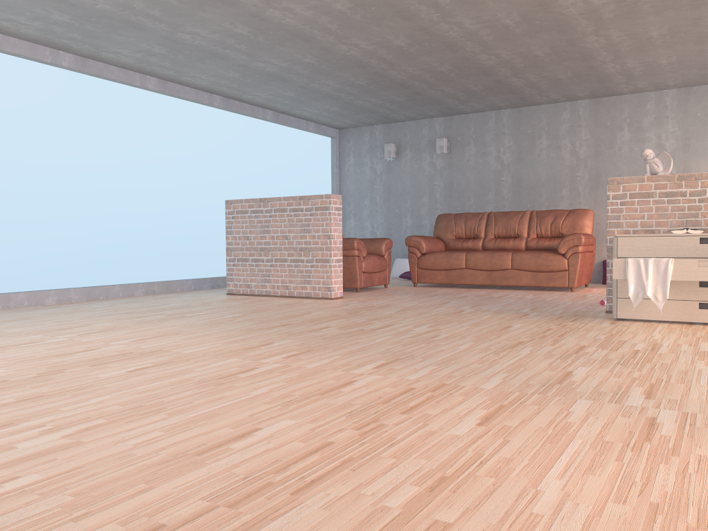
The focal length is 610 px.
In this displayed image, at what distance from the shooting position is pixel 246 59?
6338mm

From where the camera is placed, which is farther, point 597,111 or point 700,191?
point 597,111

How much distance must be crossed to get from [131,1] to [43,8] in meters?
0.76

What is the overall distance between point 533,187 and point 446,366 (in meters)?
6.41

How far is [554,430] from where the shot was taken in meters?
1.86

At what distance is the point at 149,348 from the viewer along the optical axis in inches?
133

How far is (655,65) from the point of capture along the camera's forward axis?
21.9 ft

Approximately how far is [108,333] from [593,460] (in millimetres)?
3235

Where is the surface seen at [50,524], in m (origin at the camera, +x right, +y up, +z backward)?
(-0.62, -0.53, -1.26)

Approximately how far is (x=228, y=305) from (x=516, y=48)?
375cm

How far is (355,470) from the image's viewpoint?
154cm

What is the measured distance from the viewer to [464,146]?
362 inches

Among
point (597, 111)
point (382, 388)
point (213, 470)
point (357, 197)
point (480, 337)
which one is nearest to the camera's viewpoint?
point (213, 470)

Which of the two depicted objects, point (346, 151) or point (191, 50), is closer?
point (191, 50)

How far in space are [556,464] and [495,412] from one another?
485 mm

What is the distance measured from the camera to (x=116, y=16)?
510 centimetres

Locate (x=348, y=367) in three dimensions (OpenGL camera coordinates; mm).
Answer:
(-24, -468, -2816)

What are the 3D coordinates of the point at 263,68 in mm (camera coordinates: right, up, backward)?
(-989, 2140, -6670)

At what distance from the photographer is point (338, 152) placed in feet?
33.9

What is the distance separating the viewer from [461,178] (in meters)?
9.23

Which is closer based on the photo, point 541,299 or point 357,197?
point 541,299

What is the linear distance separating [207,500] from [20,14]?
16.7 feet

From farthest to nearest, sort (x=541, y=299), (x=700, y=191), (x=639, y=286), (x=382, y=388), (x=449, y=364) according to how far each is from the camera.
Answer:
(x=541, y=299) → (x=700, y=191) → (x=639, y=286) → (x=449, y=364) → (x=382, y=388)
